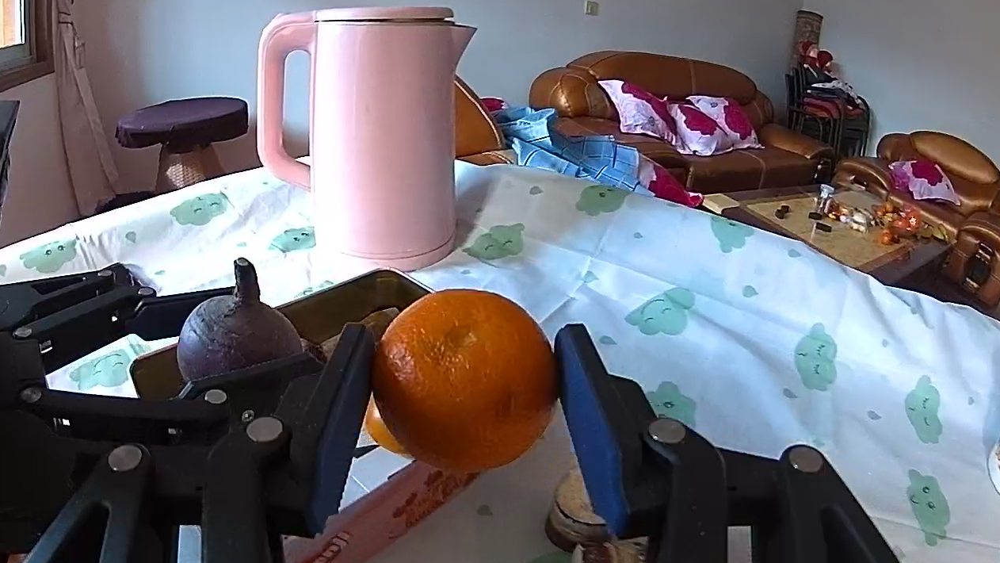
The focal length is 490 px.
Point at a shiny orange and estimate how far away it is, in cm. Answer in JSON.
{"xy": [462, 370], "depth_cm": 10.2}
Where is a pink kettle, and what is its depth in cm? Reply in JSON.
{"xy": [378, 177], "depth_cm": 41.0}
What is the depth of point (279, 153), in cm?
44.9
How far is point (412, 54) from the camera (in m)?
0.376
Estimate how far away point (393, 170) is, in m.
0.408
